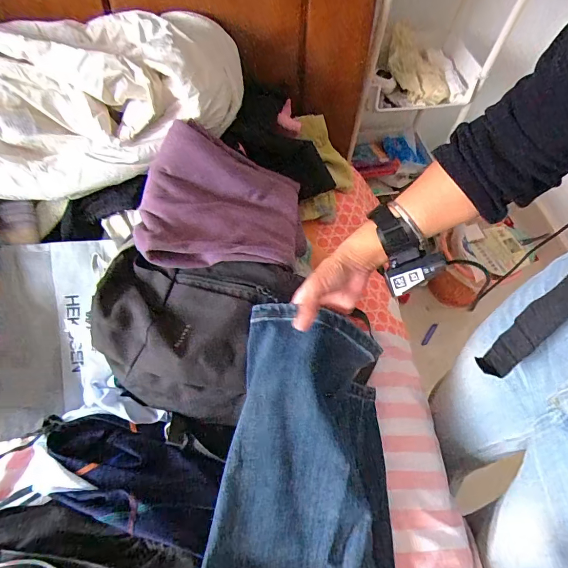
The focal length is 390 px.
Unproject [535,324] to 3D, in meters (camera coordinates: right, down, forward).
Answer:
(0.232, 0.038, 0.355)

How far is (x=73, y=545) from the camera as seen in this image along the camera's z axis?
398 mm

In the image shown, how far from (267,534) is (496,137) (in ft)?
1.53

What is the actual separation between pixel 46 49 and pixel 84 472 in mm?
524

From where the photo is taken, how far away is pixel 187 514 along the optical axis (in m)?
0.42

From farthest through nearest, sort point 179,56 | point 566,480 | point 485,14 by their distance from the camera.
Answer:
point 485,14
point 179,56
point 566,480

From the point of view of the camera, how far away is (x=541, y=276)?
465 mm

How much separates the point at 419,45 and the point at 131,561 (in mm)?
1119

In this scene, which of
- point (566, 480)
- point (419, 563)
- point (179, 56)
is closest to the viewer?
point (566, 480)

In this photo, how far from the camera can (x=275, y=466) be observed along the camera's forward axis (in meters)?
0.43

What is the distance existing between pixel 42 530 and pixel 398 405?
46.8 centimetres

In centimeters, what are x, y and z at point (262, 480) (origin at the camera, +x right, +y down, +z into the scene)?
(-2.4, 21.8, 42.9)

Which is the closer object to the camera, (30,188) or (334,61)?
(30,188)

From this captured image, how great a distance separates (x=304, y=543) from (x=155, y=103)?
1.942 ft

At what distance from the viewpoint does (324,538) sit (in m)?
0.43

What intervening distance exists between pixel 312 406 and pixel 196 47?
1.746ft

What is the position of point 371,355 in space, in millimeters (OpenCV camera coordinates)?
(107, 89, 477)

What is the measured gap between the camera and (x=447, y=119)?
109.0 centimetres

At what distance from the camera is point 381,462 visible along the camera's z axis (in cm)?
53.4

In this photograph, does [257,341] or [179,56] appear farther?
[179,56]

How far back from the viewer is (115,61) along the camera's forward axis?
496mm

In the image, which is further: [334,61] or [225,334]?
[334,61]

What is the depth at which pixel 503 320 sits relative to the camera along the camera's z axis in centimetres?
49.0
